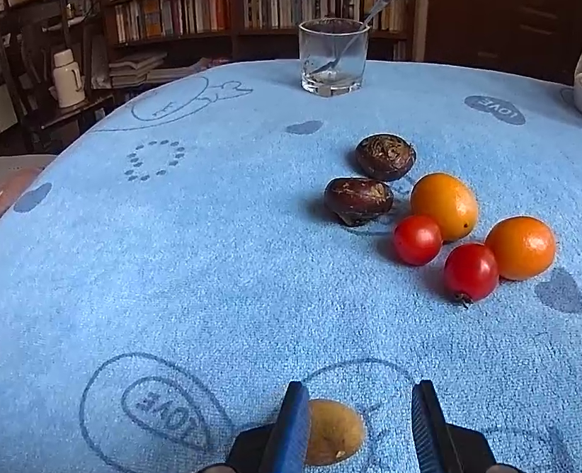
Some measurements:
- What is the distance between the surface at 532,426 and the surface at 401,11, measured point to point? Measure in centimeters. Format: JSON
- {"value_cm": 185.6}
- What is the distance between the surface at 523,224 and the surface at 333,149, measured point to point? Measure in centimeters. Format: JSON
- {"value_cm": 16.8}
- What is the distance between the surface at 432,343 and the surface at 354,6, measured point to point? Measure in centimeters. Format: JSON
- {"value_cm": 184.8}
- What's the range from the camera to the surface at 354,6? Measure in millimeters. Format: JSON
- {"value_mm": 1693}
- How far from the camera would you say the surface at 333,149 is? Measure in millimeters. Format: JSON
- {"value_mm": 334}
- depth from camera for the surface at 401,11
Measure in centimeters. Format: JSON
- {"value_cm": 164.0}
